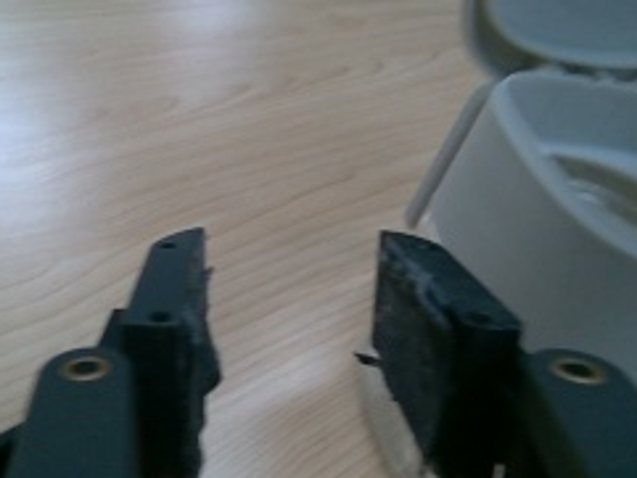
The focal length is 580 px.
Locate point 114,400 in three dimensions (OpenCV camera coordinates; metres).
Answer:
(-0.024, 0.019, 0.063)

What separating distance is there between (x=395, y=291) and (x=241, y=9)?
0.381m

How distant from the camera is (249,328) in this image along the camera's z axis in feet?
0.664

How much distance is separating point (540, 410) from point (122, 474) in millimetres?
47

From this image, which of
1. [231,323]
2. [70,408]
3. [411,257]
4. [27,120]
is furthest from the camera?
[27,120]

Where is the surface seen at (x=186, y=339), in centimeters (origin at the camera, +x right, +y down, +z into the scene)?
(-1.8, 1.4, 7.6)

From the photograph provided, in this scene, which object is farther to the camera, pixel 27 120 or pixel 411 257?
pixel 27 120

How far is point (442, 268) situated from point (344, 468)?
0.324 ft

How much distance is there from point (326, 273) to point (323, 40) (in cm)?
24.3

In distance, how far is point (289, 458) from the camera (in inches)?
6.67

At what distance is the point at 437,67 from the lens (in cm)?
43.9

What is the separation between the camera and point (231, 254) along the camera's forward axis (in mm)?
229

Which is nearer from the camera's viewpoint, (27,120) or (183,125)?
(27,120)

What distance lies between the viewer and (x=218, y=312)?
0.668 ft

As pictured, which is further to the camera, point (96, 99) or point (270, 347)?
point (96, 99)

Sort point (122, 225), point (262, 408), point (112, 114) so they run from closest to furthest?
point (262, 408)
point (122, 225)
point (112, 114)

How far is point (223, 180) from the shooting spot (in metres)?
0.265

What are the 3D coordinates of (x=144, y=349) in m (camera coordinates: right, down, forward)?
(-0.024, 0.015, 0.074)

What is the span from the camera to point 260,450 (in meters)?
0.168

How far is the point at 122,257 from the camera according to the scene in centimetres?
21.1

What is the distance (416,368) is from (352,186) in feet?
0.663

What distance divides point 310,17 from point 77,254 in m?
0.316

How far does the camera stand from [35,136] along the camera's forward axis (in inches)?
9.90
